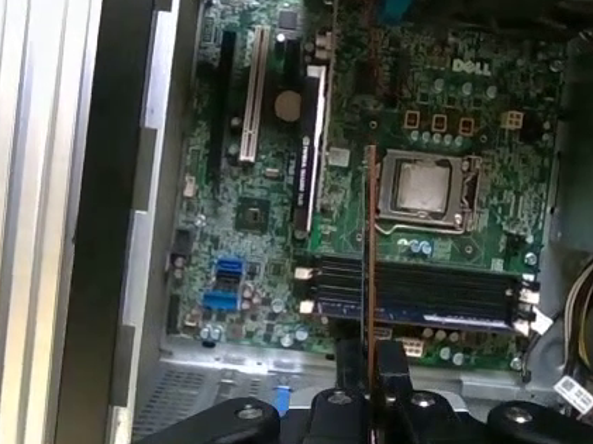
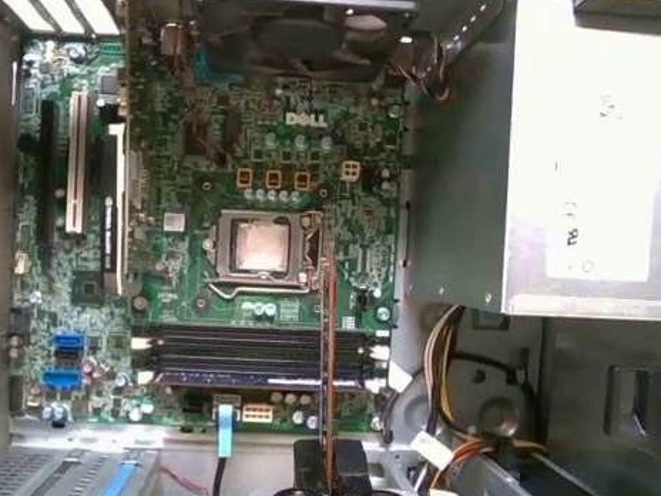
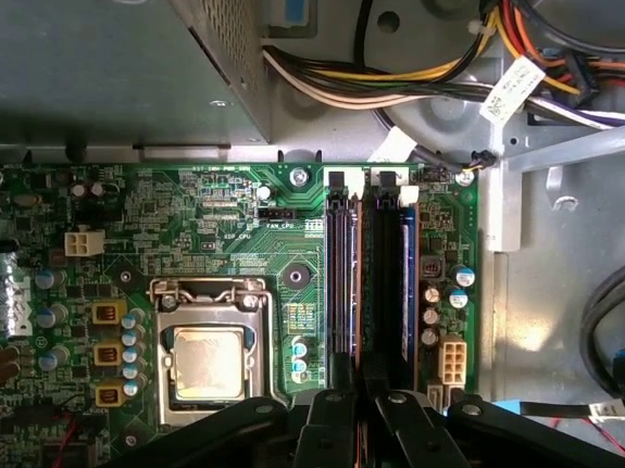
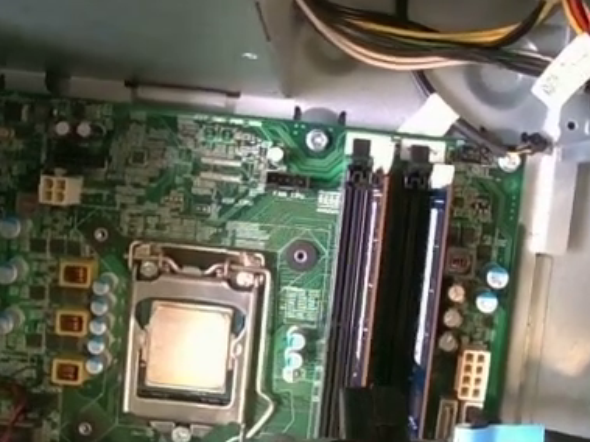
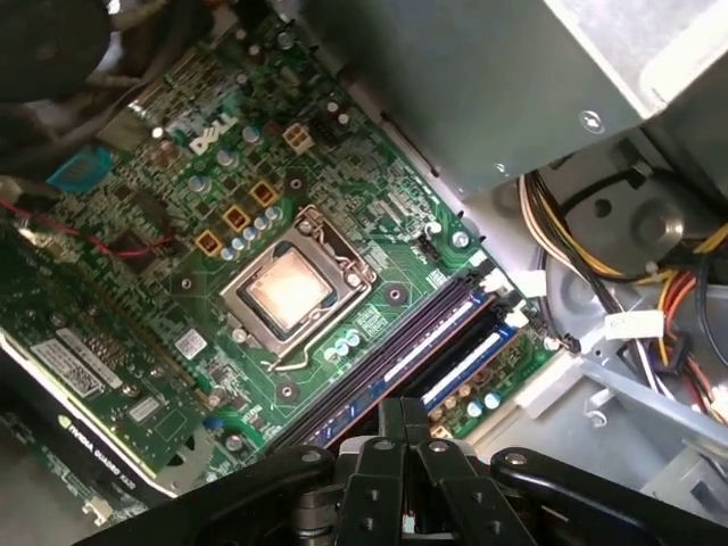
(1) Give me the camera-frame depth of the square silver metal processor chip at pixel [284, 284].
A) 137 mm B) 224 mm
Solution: B
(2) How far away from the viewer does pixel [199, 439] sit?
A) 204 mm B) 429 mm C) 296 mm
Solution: A
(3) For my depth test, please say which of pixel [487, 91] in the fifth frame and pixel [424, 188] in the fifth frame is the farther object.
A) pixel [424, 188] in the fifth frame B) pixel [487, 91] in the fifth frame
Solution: A
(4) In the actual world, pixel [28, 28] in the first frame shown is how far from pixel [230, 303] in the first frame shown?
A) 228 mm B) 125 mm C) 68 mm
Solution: A
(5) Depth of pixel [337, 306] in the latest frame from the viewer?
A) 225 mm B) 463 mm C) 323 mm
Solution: A
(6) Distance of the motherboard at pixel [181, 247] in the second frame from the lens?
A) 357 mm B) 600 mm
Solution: A
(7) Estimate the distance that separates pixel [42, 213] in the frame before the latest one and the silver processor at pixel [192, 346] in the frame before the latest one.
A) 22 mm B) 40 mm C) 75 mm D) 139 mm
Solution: C
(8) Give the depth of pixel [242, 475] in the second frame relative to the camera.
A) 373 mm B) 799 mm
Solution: A
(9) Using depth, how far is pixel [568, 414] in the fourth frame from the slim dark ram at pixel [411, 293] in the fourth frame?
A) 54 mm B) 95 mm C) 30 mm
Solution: B
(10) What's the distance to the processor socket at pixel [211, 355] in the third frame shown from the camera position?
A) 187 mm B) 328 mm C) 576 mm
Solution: A
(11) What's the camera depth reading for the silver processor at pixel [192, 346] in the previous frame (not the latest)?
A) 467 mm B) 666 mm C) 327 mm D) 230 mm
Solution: D
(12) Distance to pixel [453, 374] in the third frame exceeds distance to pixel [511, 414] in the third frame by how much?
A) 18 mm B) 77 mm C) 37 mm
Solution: B
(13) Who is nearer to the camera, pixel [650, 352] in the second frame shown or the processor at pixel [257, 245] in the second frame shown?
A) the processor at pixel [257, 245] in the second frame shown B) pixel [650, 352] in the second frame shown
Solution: B
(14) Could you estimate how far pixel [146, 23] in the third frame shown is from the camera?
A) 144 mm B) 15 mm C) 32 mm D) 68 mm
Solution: D
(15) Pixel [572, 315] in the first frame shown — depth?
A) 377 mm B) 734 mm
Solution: A
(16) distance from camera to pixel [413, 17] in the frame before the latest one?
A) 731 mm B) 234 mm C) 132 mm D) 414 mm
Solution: B
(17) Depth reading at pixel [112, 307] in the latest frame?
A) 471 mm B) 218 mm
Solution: B
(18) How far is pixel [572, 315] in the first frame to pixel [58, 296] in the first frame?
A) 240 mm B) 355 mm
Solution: B
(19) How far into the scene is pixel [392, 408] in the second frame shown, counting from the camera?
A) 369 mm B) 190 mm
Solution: A
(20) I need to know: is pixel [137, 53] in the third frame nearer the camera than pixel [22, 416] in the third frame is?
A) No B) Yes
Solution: B
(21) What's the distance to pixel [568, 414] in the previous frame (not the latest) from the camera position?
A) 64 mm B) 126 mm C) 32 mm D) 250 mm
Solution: D
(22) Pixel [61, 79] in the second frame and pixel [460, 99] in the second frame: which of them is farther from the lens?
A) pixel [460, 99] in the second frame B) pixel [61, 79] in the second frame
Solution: B
